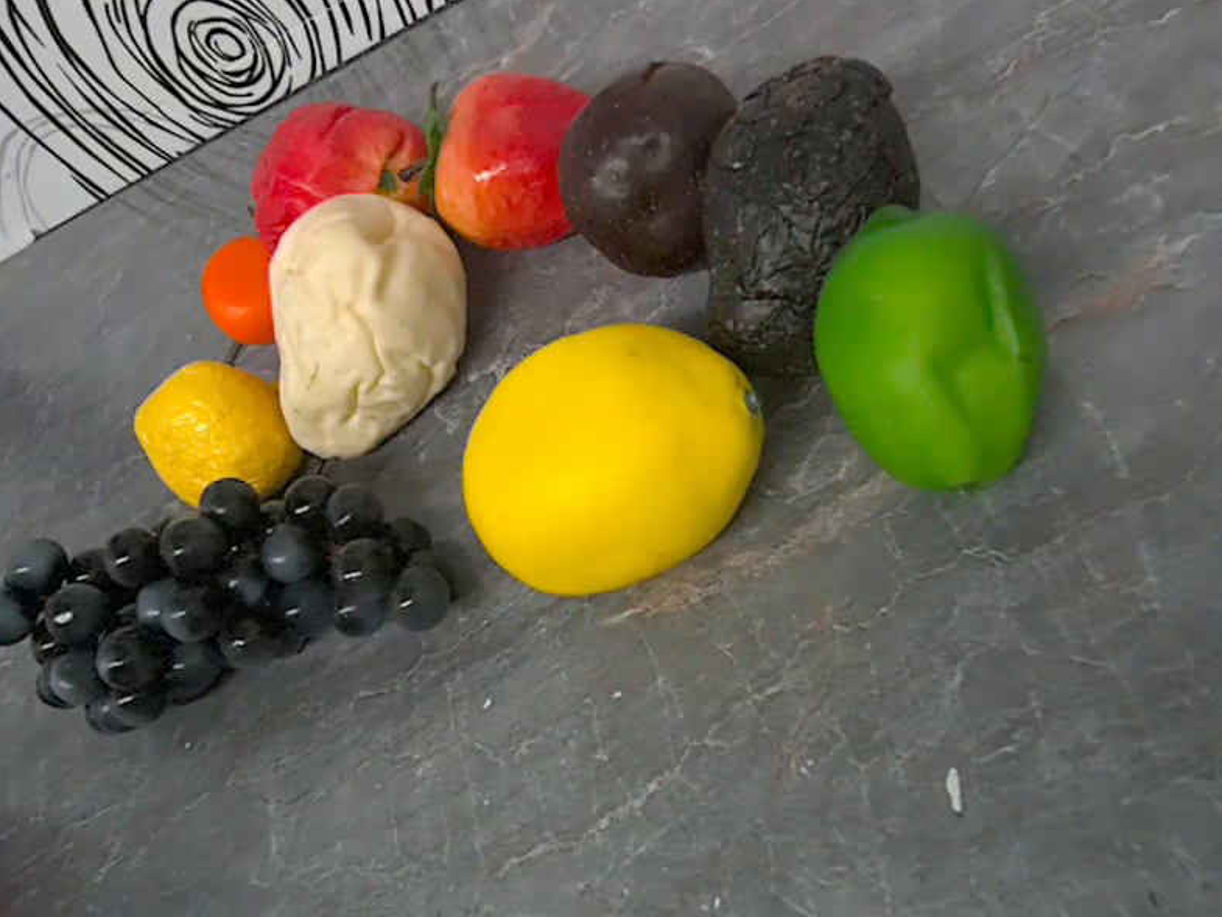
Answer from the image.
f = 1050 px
Prompt: If the picture were rotated 90 degrees to the left, would the large lemon at (x=614, y=450) sit below or above the smaller lemon at (x=209, y=425)?
Response: Above.

Prompt: Using clock directions with 12 straight ahead, is the smaller lemon at (x=209, y=425) nearer 9 o'clock or 3 o'clock for someone in front of the camera facing it?
Response: 3 o'clock.

Prompt: In pixel coordinates where y counts downward from the top row, which of the large lemon at (x=614, y=450) or the strawberry at (x=500, y=204) has the larger y value?
Response: The large lemon.

